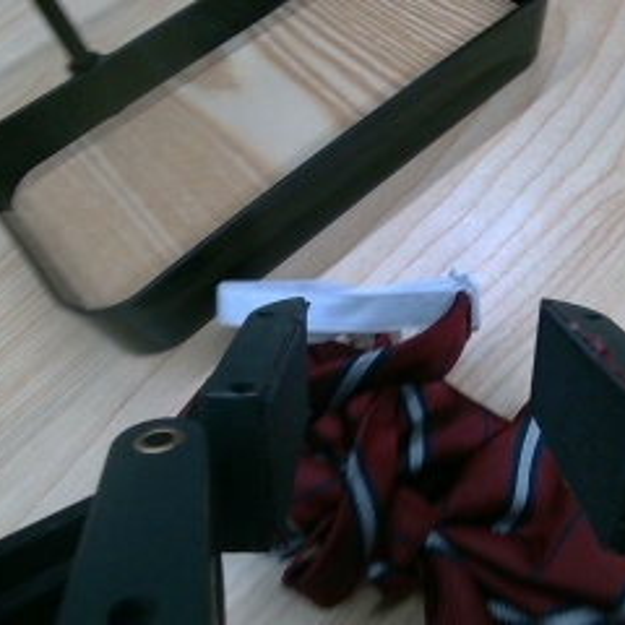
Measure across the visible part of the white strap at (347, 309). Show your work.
Actual size ≈ 1.2 cm
Edge pixels: (347, 288), (348, 332)
Size in the image = √((348 − 347)² + (332 − 288)²) = 44 px
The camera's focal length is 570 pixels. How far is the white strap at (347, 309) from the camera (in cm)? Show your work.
Depth = focal length × actual size / size in the image = 570 × 1.2 / 44 = 15.5 cm
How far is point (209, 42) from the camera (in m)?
0.225
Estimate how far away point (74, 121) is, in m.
0.207
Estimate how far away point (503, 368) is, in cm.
16.1
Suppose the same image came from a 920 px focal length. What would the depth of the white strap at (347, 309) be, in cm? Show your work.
Depth = focal length × actual size / size in the image = 920 × 1.2 / 44 = 25.1 cm
